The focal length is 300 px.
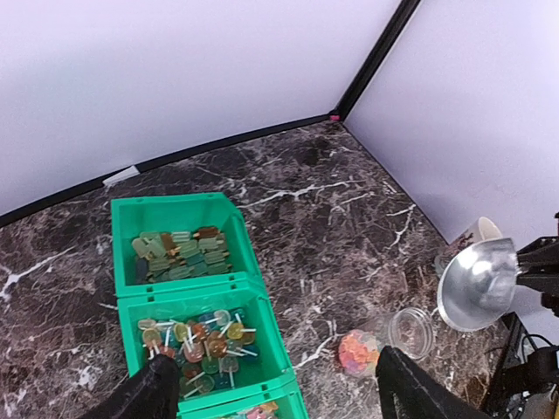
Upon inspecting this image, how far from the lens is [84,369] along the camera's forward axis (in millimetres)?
265

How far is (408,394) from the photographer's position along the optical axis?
2.58 inches

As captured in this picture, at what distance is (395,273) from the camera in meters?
0.509

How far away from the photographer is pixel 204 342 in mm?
330

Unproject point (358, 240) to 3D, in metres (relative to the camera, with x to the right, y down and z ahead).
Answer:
(0.155, 0.053, 0.524)

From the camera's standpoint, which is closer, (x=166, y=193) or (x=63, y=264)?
(x=63, y=264)

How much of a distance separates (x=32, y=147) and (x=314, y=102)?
593 mm

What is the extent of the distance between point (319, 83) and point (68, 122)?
1.686 ft

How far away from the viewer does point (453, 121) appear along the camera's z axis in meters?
0.577

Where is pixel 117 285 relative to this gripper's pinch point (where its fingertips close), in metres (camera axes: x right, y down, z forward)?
(-0.158, 0.020, 0.175)

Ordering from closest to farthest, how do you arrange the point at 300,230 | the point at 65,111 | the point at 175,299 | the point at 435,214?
the point at 175,299
the point at 65,111
the point at 300,230
the point at 435,214

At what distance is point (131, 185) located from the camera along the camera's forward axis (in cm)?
42.8

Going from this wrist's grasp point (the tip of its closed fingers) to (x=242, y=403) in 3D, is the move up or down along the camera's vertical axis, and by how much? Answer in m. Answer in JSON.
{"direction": "down", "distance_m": 0.129}

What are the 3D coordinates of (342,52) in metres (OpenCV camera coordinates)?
(0.154, -0.346, 0.582)

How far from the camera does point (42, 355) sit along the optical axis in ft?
0.824

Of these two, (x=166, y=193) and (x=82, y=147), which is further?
(x=166, y=193)

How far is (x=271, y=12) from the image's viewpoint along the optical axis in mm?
387

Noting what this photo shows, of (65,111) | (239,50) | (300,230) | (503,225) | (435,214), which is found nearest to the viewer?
(65,111)

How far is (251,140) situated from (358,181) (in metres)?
0.241

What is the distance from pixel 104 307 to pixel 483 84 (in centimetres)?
78.4

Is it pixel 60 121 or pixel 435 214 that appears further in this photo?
pixel 435 214

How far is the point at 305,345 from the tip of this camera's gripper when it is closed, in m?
0.318

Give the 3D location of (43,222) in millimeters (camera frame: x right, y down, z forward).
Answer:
(-325, 16, 340)

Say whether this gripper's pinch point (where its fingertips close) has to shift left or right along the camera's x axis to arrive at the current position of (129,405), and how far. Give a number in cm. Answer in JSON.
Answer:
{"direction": "left", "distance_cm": 3.9}

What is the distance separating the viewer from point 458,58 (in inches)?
20.09

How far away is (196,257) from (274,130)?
35.4cm

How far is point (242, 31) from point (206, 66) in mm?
75
